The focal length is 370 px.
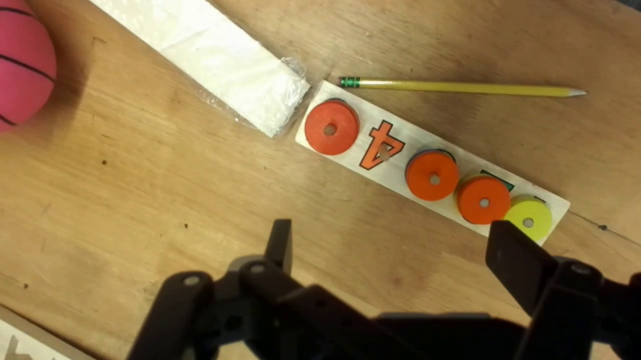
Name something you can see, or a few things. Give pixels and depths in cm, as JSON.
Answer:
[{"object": "peg board", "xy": [412, 135], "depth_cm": 28.3}]

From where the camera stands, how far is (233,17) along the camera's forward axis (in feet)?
0.951

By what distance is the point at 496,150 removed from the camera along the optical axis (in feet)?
0.950

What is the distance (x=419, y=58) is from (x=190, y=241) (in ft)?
0.839

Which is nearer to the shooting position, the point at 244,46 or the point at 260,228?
the point at 244,46

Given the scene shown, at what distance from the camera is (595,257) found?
300mm

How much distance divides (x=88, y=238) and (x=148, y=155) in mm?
111

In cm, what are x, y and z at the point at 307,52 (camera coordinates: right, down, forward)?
(-1.2, -10.3, 28.9)

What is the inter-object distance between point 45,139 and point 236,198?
0.185m

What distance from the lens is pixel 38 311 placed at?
1.264 ft

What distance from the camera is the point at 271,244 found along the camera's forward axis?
0.134m

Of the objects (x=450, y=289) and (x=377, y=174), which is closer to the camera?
(x=377, y=174)

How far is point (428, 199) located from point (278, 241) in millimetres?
167

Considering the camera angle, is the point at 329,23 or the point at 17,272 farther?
the point at 17,272

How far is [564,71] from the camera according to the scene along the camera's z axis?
10.63 inches

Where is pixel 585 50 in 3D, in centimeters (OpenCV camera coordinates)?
(19.0, -9.5, 26.5)

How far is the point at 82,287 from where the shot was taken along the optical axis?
14.61 inches

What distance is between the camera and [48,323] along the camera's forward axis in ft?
1.272
